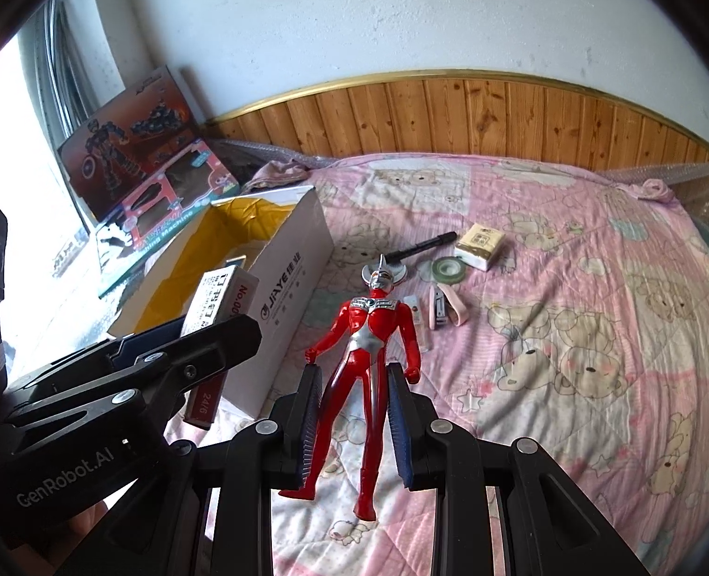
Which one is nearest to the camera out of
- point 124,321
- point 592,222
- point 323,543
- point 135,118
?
point 323,543

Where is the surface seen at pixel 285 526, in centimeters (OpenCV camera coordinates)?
(-6.7, 23.3, 20.4)

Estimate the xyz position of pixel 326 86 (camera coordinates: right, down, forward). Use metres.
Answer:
(-0.066, -0.499, 0.585)

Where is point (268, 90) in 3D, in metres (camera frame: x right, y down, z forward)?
(-0.231, -0.545, 0.628)

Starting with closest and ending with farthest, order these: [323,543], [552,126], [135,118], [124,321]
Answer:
[323,543], [124,321], [552,126], [135,118]

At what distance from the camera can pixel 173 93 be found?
1.979 feet

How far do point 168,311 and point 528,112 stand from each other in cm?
81.4

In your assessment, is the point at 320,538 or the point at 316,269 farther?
the point at 316,269

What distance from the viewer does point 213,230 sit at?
0.486m

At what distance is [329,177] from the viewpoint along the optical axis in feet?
2.249

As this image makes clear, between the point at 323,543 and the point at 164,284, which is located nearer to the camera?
the point at 323,543

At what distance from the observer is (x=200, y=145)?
69.4cm

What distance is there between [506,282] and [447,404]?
187mm

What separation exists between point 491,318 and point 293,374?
9.94 inches

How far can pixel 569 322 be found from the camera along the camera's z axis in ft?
0.942

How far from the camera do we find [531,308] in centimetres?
31.2

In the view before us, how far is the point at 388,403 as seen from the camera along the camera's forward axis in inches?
4.14

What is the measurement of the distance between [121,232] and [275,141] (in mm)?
526

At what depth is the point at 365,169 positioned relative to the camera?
673mm

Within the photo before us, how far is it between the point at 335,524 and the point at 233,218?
49.6cm

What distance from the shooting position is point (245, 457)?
63mm

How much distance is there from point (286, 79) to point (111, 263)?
0.672 meters

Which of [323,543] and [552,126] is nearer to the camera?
[323,543]
